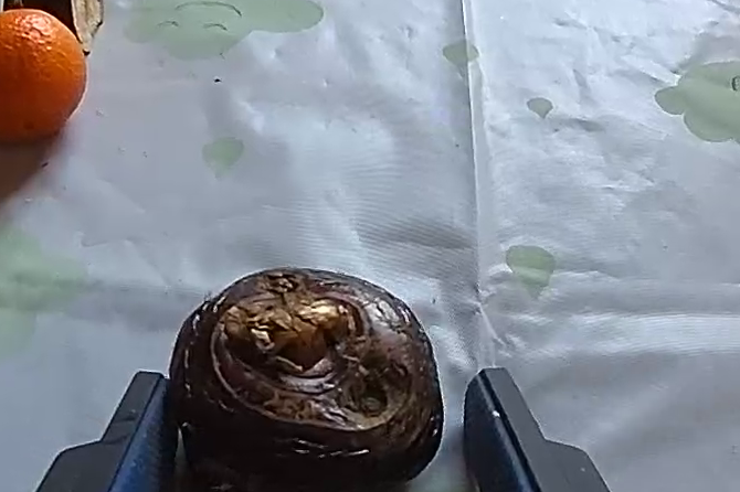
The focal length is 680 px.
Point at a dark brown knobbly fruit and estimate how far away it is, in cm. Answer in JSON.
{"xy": [308, 388], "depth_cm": 10.2}
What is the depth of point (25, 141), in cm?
18.6
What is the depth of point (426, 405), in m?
0.10
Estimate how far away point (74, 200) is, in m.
0.17
